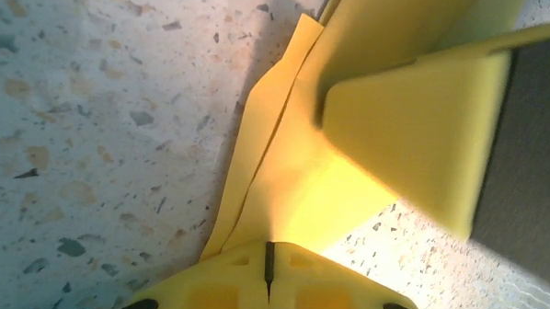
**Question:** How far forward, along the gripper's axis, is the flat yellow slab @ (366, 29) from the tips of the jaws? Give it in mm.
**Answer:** 27 millimeters

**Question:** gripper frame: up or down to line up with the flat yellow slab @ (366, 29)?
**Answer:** up

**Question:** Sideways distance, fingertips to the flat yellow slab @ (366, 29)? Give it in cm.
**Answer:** right: 2.4 centimeters

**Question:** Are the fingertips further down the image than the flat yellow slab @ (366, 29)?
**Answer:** yes

